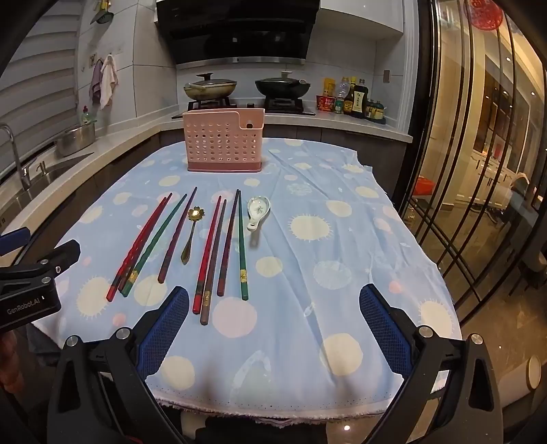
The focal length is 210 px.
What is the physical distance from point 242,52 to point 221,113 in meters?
1.092

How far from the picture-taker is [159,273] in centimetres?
23.2

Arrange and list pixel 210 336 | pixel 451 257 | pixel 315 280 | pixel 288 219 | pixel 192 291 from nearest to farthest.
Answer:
pixel 210 336 → pixel 192 291 → pixel 315 280 → pixel 288 219 → pixel 451 257

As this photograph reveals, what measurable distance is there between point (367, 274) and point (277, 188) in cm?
24.7

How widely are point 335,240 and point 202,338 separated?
0.223m

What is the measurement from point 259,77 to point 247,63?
0.143m

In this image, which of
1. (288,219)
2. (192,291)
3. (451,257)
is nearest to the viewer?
(192,291)

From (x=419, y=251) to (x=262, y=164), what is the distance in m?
0.406

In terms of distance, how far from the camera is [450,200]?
1.812 m

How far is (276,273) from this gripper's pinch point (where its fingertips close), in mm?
123

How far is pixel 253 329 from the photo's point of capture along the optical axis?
0.632 feet

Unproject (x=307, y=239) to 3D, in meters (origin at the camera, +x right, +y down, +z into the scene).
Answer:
(0.047, 0.015, 0.302)

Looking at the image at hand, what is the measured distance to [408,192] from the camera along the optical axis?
1048 mm

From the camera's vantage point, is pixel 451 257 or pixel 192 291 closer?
pixel 192 291

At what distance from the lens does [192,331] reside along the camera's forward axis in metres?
0.184

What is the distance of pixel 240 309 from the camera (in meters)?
0.210

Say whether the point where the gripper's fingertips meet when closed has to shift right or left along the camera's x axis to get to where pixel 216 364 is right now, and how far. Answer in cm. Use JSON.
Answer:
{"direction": "left", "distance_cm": 5.4}

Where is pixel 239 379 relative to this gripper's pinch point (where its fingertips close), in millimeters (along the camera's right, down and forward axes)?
(-32, 95, 22)

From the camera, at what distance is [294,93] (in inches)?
38.75

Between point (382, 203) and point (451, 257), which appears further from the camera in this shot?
point (451, 257)

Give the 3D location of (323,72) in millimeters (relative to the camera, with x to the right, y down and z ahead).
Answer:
(341, -1106, 1165)

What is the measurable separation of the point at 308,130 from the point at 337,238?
30.66 inches

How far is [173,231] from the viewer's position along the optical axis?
0.302 meters

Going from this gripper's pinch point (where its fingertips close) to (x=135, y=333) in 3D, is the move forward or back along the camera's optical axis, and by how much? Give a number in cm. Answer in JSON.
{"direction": "back", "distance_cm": 6.4}

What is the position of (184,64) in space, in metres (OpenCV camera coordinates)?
(-0.622, -1.138, 1.020)

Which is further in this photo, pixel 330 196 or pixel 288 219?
pixel 330 196

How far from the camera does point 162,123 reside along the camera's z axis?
838 mm
